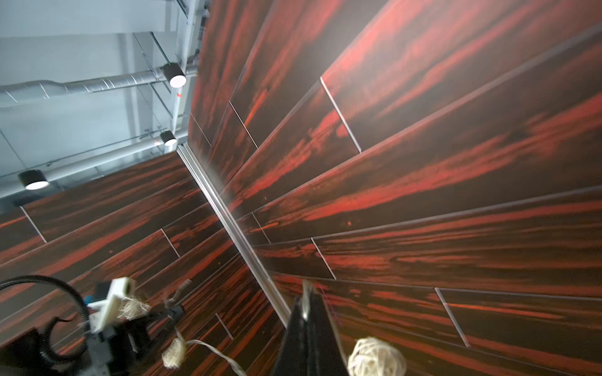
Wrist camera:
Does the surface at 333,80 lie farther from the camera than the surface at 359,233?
no

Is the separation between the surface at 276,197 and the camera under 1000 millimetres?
yes

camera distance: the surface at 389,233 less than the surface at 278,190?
yes

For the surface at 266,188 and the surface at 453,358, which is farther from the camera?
surface at 266,188

